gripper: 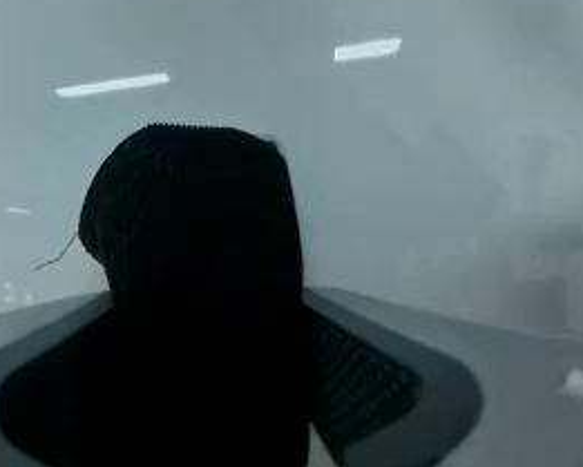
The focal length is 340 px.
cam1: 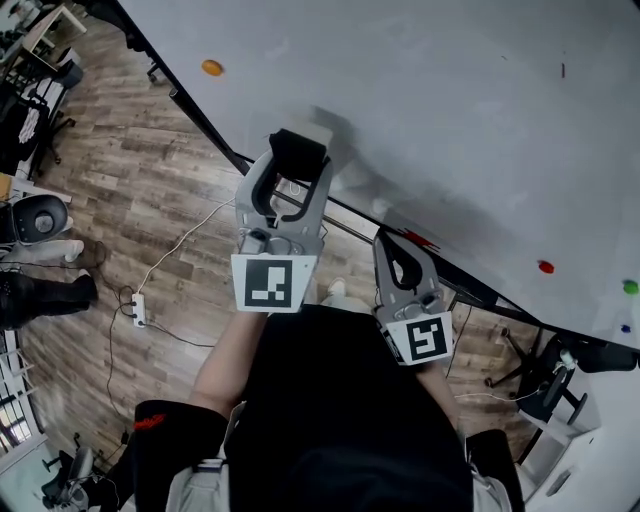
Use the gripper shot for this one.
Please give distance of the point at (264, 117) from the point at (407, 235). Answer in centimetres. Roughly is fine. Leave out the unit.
9
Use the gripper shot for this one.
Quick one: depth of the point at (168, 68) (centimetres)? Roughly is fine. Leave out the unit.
14
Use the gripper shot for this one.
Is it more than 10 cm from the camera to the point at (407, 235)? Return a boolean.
true
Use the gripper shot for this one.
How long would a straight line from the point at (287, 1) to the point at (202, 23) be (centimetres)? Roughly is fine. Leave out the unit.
5
